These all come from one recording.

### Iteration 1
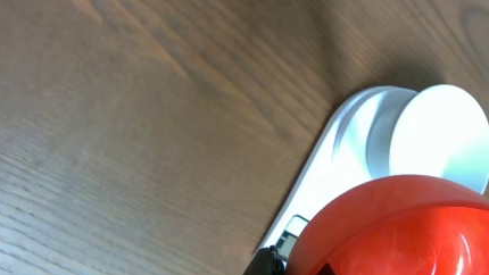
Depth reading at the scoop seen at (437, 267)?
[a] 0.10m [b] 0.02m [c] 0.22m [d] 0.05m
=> [a]
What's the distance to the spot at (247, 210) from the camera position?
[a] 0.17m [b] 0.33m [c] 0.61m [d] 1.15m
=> [b]
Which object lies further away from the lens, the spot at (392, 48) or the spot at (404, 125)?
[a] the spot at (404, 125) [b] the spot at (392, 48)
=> [b]

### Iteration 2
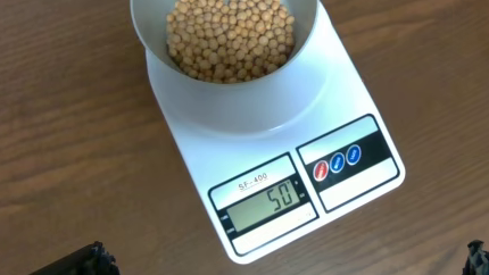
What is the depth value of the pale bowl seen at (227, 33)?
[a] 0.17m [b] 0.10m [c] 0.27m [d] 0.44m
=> [c]
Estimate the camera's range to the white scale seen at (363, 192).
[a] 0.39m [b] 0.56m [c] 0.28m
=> [c]
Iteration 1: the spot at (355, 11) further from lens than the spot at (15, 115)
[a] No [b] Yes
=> [b]
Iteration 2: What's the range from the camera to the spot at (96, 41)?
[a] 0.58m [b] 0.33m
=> [b]
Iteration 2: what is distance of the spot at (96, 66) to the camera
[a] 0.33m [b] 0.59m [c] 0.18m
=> [a]
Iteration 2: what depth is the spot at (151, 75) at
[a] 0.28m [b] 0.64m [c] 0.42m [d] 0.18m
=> [a]
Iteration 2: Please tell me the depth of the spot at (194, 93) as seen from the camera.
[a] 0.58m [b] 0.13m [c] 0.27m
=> [c]
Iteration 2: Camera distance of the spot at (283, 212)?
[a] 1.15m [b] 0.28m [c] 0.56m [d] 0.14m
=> [b]
